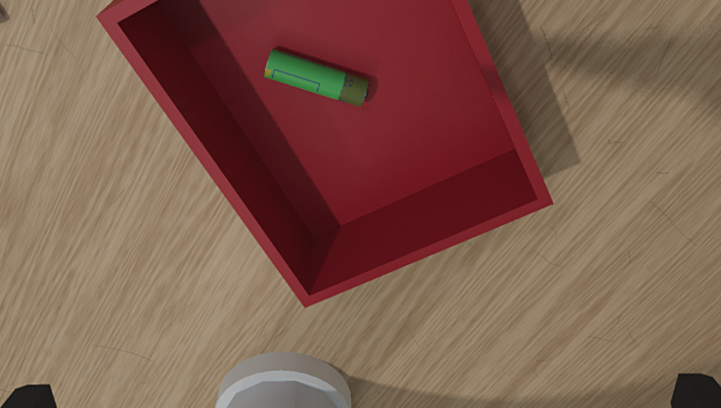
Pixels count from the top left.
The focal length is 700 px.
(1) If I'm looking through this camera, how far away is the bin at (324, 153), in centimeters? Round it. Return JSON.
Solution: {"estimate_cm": 38}
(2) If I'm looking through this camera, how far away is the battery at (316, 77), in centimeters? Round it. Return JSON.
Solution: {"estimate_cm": 34}
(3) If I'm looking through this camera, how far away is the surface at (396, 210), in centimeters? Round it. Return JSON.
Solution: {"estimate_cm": 38}
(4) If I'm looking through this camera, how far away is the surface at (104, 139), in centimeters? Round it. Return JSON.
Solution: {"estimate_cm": 37}
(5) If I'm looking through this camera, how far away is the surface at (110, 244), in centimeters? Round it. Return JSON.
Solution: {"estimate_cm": 41}
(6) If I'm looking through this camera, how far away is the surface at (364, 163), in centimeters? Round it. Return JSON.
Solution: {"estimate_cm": 38}
